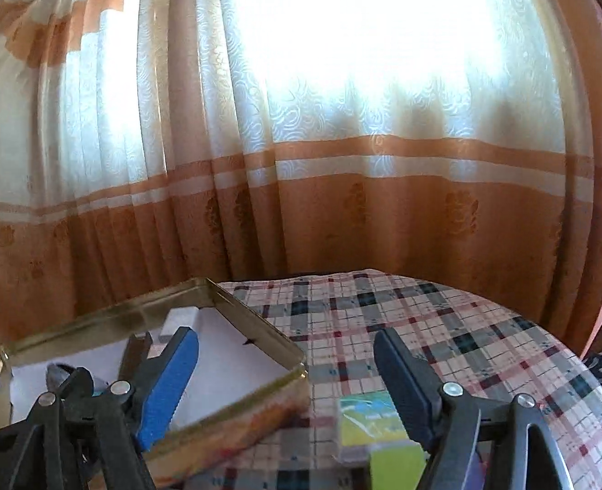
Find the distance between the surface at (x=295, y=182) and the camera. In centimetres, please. Depth: 48.0 centimetres.
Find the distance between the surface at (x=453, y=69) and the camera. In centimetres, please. Depth: 31.5 centimetres.
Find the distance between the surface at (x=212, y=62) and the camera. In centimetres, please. Depth: 47.7 centimetres.
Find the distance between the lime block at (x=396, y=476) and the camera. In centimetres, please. Depth: 10.4 centimetres.
